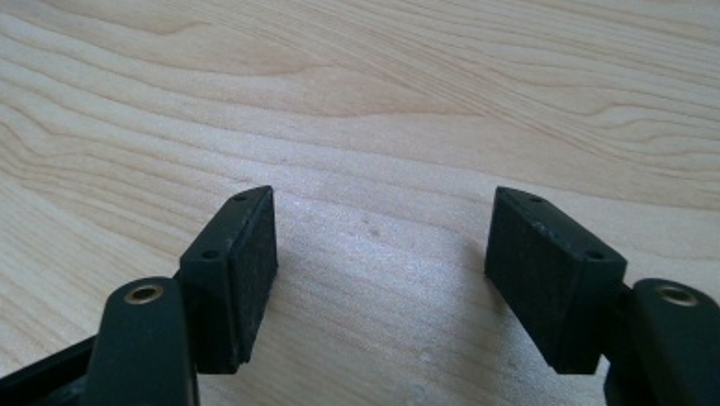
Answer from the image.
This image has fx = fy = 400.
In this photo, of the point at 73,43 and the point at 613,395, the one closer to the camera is the point at 613,395.
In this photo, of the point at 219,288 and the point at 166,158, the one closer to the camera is the point at 219,288.
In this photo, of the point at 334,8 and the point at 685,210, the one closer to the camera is the point at 685,210.
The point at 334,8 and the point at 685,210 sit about 13.8 cm from each other.
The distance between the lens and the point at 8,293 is 10.2 cm.
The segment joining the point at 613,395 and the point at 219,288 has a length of 6.5 cm.
